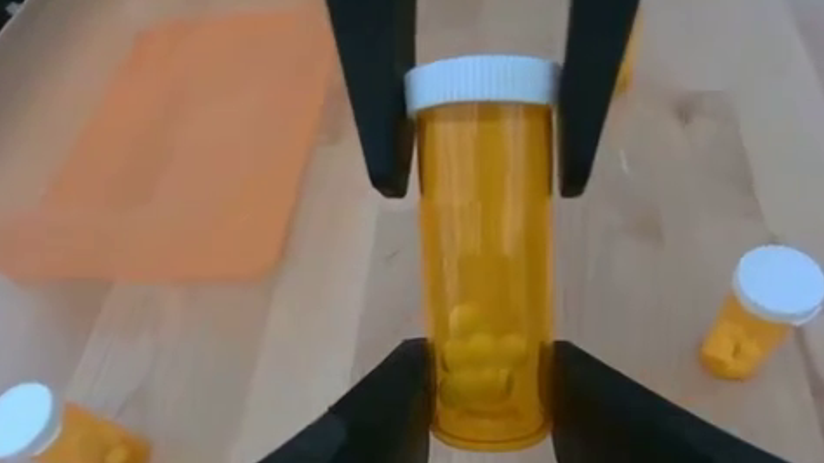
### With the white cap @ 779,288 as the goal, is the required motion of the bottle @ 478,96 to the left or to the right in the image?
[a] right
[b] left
a

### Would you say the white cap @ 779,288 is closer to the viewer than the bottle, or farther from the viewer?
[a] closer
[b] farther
b

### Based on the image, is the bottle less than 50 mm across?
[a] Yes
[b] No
a

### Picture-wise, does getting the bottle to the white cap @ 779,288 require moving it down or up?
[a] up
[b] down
b

